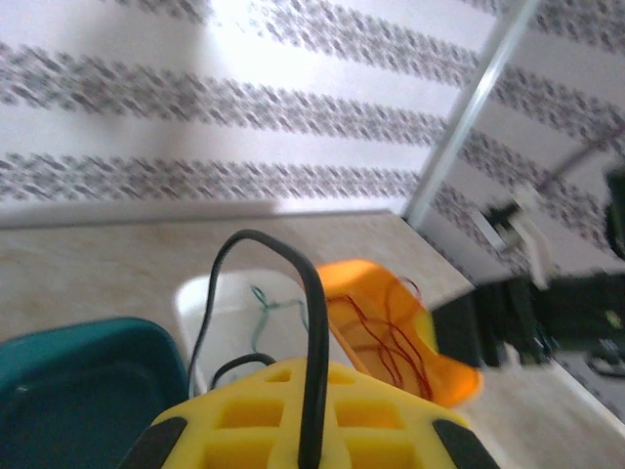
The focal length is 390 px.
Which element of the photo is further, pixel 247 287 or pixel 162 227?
pixel 162 227

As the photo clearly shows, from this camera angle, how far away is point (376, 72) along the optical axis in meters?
0.67

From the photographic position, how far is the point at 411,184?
90.9 cm

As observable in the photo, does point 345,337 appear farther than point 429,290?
No

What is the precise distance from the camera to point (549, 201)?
0.70 meters

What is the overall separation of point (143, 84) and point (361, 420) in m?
0.54

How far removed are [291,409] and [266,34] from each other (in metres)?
0.58

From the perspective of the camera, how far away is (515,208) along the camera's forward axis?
0.28 meters

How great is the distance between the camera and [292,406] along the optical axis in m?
0.07

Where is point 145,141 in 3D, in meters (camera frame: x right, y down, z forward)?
(-0.232, -0.140, 0.554)

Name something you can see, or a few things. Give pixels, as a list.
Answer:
- black cable (314, 342)

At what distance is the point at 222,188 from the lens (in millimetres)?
666

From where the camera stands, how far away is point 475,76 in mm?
778

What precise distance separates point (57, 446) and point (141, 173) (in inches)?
14.77

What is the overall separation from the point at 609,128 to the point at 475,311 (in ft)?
1.82

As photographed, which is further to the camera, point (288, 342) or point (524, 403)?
point (524, 403)

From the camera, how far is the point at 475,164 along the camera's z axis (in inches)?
32.39

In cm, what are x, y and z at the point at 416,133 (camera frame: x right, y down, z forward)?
(23.4, -22.1, 81.2)
